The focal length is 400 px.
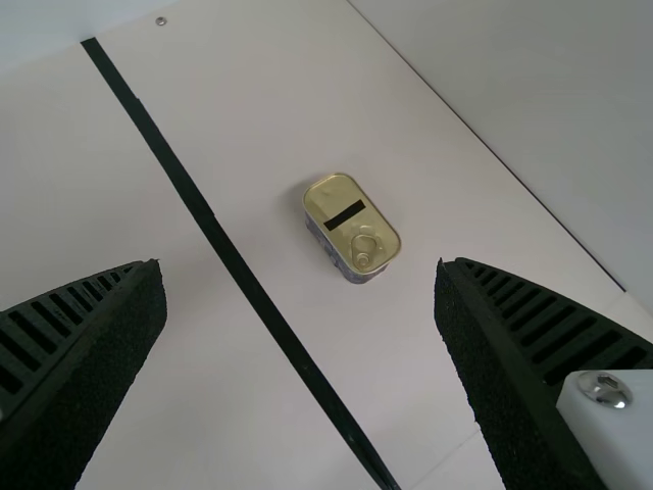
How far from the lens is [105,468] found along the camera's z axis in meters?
0.328

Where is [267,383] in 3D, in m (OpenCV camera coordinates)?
(-0.053, 0.125, 0.359)

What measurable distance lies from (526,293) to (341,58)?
47.4 centimetres

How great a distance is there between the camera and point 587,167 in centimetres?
37.1

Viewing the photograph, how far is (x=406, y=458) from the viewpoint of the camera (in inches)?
13.53

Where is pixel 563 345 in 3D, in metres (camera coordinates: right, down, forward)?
(0.045, 0.019, 0.076)

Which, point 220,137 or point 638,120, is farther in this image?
point 220,137

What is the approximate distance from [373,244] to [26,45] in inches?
17.99

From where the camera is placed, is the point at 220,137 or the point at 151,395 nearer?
the point at 151,395

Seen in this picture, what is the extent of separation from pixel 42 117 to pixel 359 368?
43.9 centimetres

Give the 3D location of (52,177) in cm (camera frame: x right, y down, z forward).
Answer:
(-29.0, -7.1, 41.9)

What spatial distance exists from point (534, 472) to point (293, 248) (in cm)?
35.2

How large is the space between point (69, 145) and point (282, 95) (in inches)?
9.48

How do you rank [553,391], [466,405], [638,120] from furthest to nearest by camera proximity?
[466,405] → [638,120] → [553,391]

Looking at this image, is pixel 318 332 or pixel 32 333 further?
pixel 318 332

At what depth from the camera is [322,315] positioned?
1.258ft

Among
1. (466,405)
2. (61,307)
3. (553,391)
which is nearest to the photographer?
(553,391)

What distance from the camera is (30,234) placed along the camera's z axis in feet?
1.297

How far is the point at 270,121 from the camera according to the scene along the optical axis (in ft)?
1.503

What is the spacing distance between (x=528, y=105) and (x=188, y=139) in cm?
35.6

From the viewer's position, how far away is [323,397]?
35.8cm

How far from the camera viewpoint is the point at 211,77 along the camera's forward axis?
0.476 metres

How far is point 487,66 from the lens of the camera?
0.405m
